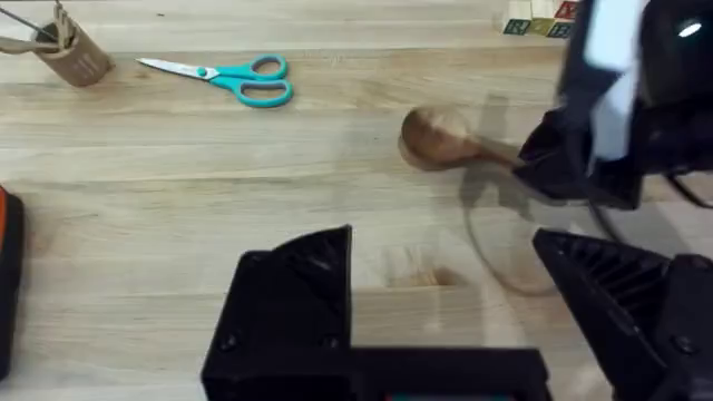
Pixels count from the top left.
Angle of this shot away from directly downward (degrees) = 17°
